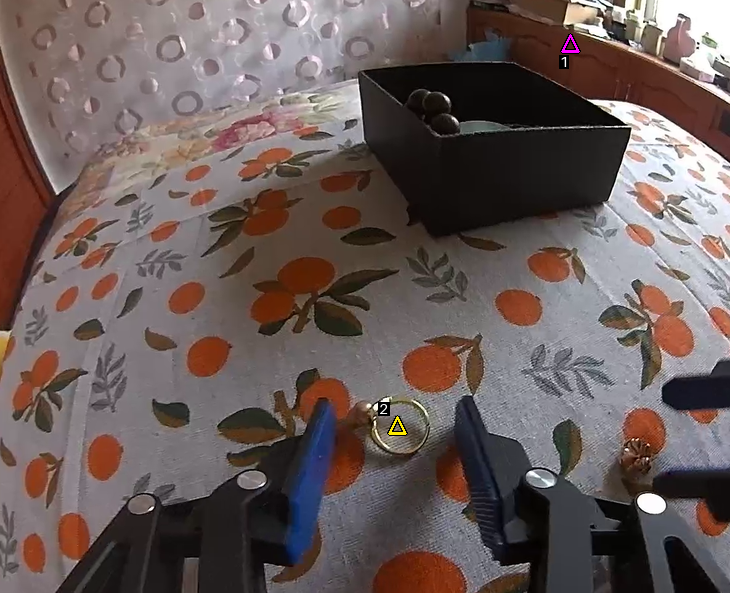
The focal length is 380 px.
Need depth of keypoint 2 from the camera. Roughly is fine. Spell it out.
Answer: Thirteen centimetres
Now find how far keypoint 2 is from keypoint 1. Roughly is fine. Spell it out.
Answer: One hundred seventy-seven centimetres
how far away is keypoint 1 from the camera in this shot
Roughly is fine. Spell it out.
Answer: One hundred eighteen centimetres
